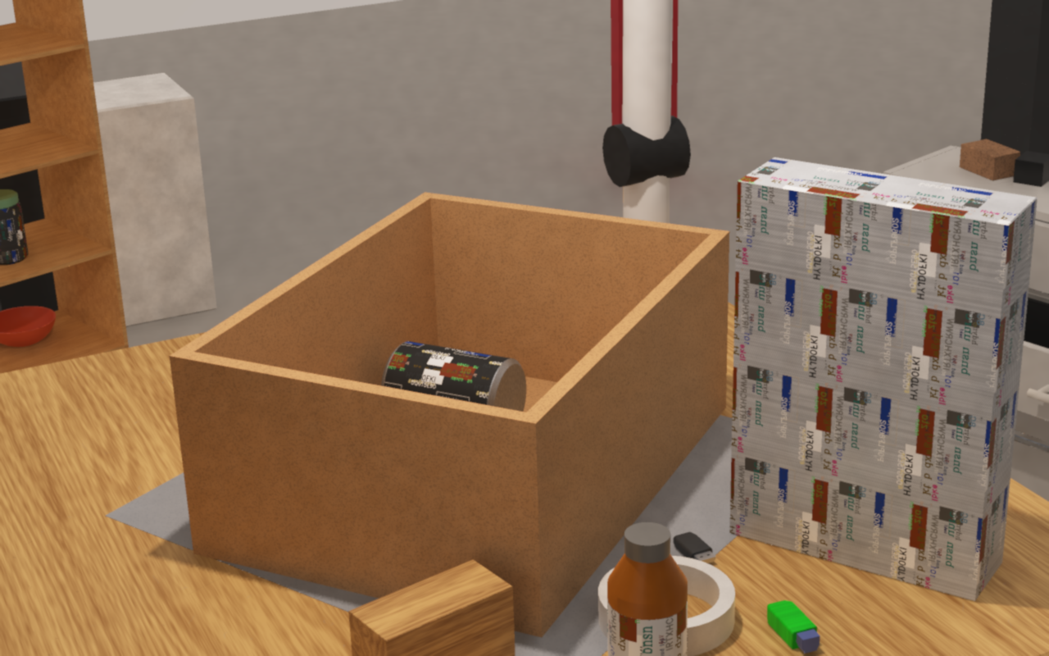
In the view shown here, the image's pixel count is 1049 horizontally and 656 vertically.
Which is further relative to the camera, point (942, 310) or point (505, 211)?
point (505, 211)

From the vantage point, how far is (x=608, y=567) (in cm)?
128.8

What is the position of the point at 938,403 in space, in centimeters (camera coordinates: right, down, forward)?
(29.1, 5.3, 118.9)

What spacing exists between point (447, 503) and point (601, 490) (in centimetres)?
13.5

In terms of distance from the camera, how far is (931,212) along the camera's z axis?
44.96 inches

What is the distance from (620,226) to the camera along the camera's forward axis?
1497 mm

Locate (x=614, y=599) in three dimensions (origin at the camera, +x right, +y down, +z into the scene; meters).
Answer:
(0.058, 0.177, 1.102)

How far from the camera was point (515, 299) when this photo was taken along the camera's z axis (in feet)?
5.16

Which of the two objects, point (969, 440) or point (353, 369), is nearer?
point (969, 440)

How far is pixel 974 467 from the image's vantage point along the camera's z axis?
1.19 meters

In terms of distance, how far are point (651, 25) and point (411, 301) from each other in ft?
1.11

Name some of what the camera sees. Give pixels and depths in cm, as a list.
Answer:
- bottle (647, 597): 108.9 cm

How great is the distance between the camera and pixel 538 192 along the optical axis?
13.255 ft

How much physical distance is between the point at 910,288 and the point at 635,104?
503mm

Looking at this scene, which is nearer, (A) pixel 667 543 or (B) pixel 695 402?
(A) pixel 667 543

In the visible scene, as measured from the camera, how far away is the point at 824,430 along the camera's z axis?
4.097 feet

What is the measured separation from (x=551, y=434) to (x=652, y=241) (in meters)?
0.37

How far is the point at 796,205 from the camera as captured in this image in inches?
47.06
